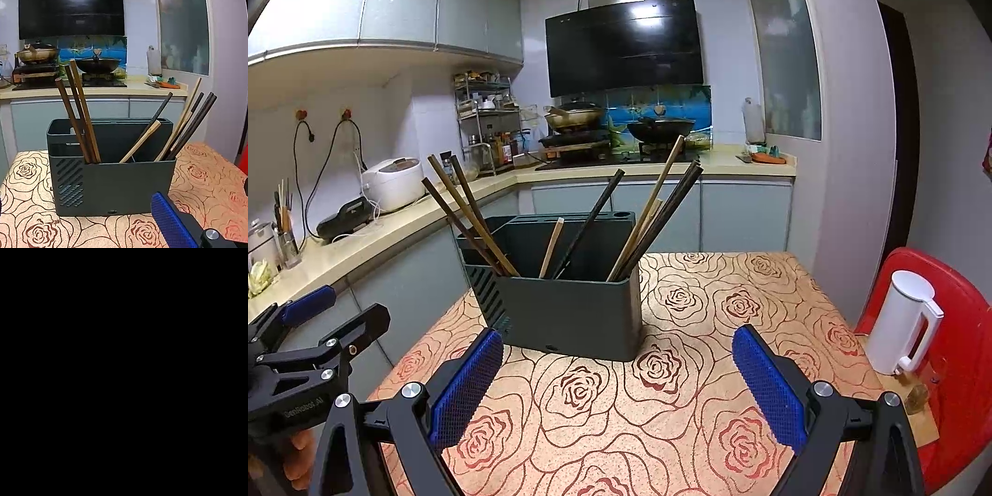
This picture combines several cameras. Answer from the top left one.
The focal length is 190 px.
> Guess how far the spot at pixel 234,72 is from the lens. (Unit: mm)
approximately 951 millimetres
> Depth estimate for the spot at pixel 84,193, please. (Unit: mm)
approximately 303 millimetres
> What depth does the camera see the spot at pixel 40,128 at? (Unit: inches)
approximately 44.1 inches
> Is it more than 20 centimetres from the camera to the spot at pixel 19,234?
yes
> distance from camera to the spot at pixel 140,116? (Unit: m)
approximately 1.221 metres
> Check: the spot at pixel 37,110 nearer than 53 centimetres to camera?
no
